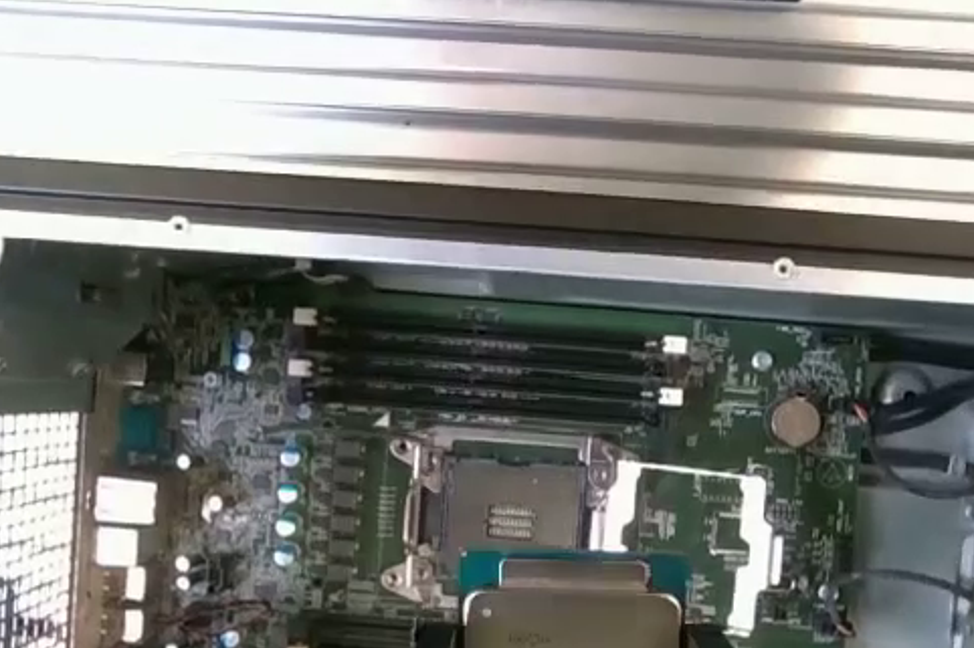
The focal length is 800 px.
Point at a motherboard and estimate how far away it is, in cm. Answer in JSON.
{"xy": [356, 435], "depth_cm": 33.3}
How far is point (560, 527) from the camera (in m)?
0.330
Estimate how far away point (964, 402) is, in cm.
34.8
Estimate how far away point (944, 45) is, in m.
0.172
